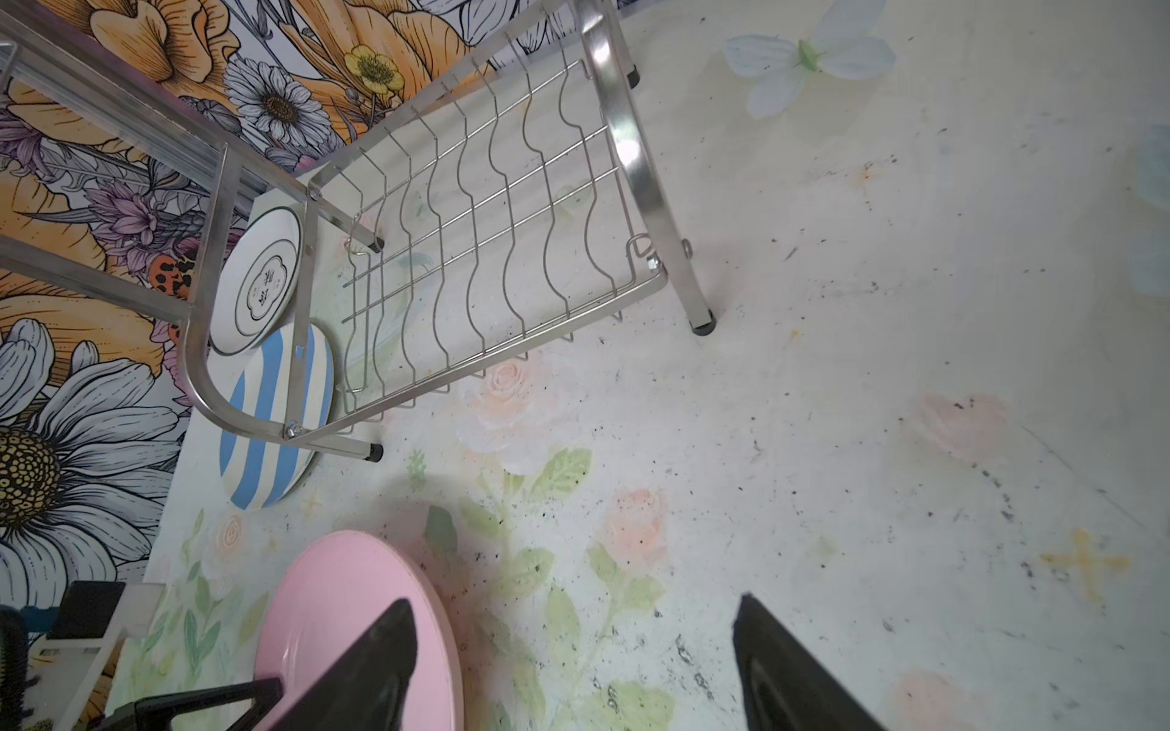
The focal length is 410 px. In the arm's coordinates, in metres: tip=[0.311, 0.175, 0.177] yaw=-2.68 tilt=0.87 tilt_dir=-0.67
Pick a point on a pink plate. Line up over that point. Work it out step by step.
Pink plate: pixel (351, 574)
Spot straight below the gripper: (707, 558)
Error right in the image ≈ -0.245 m
Error up in the image ≈ -0.017 m
Image right, in the arm's axes = (cos(yaw), sin(yaw)) = (cos(-2.68), sin(-2.68)) = (-0.895, -0.445)
Image up, in the arm's axes = (-sin(yaw), cos(yaw)) = (0.445, -0.895)
Move = error right × image right + error up × image up = -0.245 × (-0.895, -0.445) + (-0.017) × (0.445, -0.895) = (0.212, 0.124) m
New position = tip + move = (0.311, 0.175) + (0.212, 0.124) = (0.523, 0.299) m
Length of the move = √(0.212² + 0.124²) = 0.246 m
Lined up before the move (within 0.02 m)? 0.246 ≥ 0.02, so no
